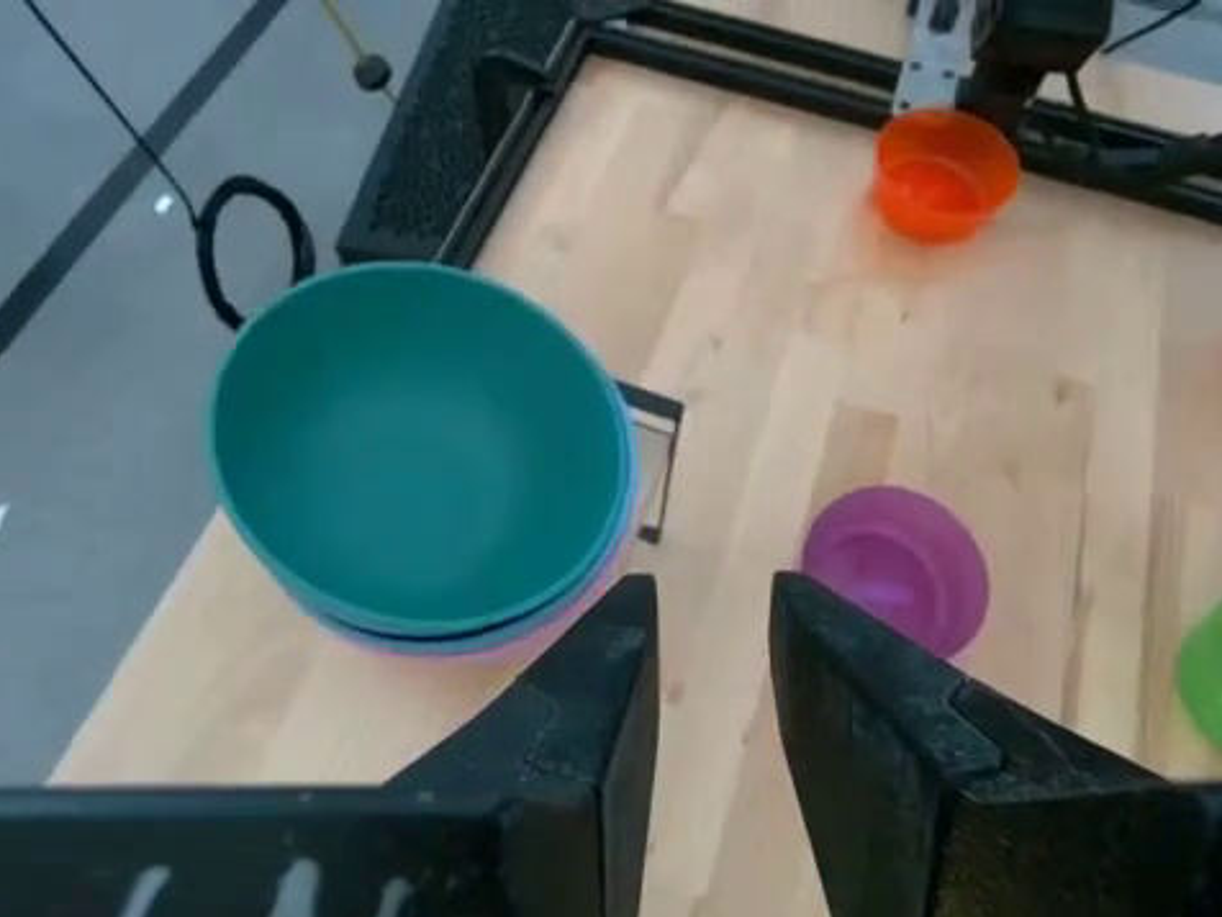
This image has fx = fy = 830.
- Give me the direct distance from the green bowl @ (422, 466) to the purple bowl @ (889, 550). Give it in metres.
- Roughly 0.348 metres.
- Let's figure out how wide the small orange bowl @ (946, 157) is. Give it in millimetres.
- Roughly 121 millimetres.
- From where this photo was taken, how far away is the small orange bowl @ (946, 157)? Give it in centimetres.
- Roughly 71.3 centimetres.
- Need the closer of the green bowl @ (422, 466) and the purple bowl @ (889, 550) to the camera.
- The green bowl.
